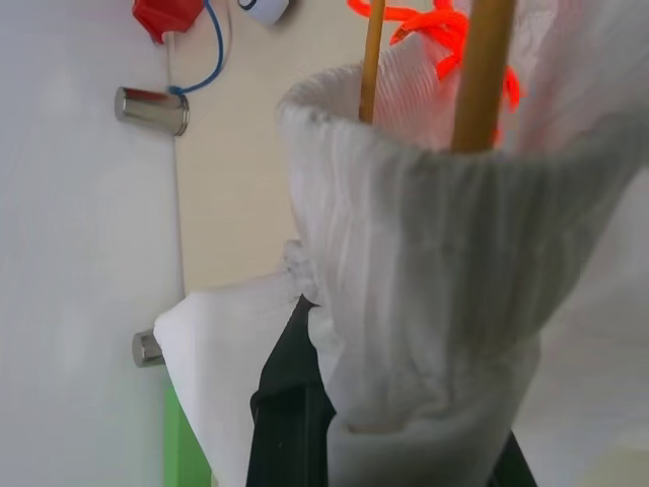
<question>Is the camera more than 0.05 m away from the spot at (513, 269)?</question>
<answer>yes</answer>
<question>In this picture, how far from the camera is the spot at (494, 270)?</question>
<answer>0.07 m</answer>
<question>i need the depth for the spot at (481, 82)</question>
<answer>0.07 m</answer>
